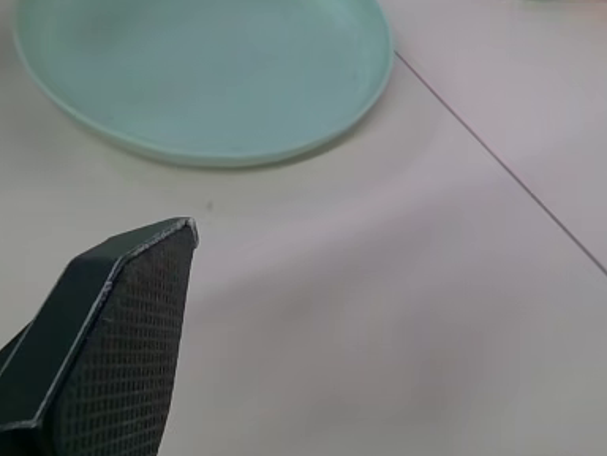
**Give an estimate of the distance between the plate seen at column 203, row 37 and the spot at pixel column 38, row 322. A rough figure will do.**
30 centimetres

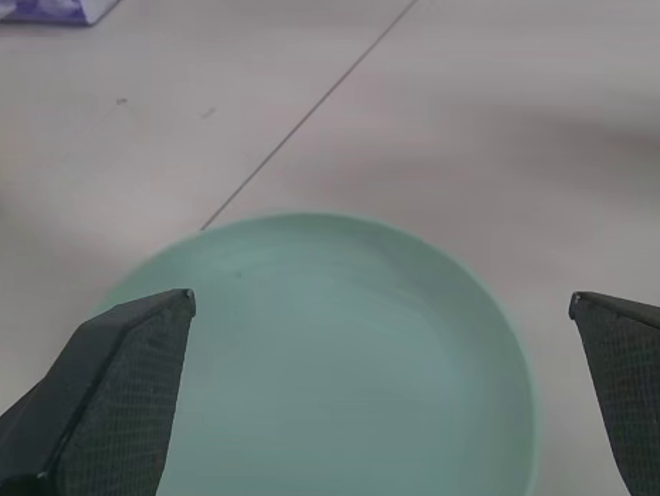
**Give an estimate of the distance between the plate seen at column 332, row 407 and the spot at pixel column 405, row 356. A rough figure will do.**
4 centimetres

